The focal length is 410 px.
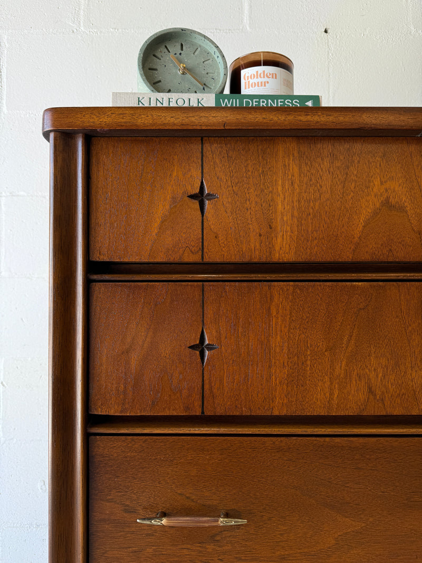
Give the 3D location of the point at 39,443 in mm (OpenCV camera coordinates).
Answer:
(-400, 378, 950)

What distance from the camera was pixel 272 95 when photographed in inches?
24.2

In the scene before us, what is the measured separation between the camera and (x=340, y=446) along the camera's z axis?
55 cm

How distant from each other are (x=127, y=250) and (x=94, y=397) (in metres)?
0.21

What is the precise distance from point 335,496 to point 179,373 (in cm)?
27

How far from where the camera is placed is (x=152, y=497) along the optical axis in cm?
55

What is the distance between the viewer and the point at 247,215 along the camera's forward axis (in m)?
0.57

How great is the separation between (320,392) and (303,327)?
0.30 feet

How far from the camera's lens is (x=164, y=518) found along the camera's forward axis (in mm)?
532

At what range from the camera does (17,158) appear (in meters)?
0.95

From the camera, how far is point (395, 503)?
0.55m

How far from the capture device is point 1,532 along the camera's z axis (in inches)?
37.4

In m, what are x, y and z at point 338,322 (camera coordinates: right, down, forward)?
(0.18, 0.06, 0.56)

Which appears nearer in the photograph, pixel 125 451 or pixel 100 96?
pixel 125 451

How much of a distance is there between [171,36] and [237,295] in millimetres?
454

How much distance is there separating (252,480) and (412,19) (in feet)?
3.44

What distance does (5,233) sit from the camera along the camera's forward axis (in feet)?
3.13

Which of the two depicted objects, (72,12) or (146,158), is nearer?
(146,158)

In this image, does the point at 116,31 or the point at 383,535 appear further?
the point at 116,31

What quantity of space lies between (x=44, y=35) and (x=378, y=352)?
998 millimetres

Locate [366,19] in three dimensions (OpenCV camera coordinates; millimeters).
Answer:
(363, -612, 951)
